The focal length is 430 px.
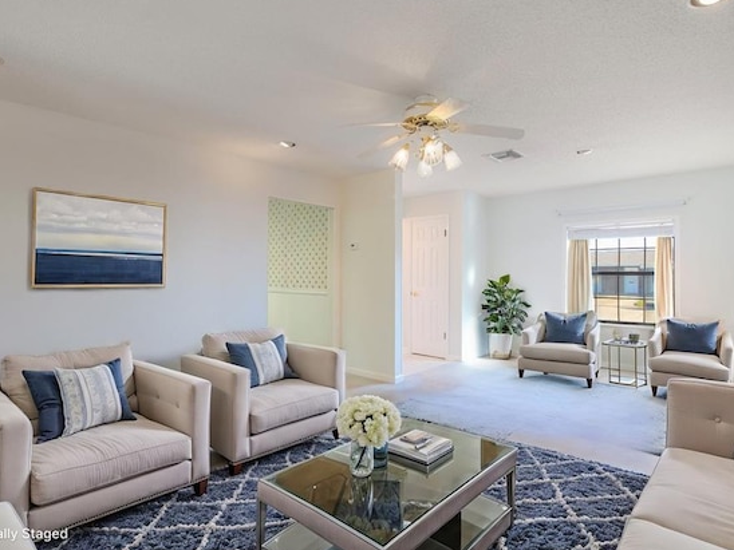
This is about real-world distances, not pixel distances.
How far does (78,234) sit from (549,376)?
5087 mm

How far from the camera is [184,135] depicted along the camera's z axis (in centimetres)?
365

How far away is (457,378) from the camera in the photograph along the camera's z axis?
17.1 ft

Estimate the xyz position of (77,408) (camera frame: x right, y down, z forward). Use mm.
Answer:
(-1566, 724, 2349)

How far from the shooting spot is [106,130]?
3393 millimetres

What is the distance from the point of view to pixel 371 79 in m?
2.58

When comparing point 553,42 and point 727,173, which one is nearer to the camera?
point 553,42

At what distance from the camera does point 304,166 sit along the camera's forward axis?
183 inches

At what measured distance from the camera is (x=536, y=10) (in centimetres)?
192

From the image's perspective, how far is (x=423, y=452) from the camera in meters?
2.03

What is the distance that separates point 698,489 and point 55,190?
4103 millimetres

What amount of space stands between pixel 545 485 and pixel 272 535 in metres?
1.57

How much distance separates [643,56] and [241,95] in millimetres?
2398

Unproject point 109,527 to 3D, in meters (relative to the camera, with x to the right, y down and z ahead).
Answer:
(-1.25, 1.23, 2.10)

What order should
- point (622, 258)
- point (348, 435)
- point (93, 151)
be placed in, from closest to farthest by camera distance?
point (348, 435) → point (93, 151) → point (622, 258)

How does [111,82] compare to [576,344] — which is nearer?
[111,82]

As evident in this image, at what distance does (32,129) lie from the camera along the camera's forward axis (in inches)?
121

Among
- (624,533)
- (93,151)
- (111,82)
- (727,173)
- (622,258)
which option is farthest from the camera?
(622,258)

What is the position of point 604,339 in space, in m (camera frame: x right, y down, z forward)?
(3.24, 0.88, 5.79)

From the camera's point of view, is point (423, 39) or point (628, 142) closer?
point (423, 39)

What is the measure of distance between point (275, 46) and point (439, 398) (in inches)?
137

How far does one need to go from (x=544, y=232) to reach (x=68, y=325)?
5.79 meters

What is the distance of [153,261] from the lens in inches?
143
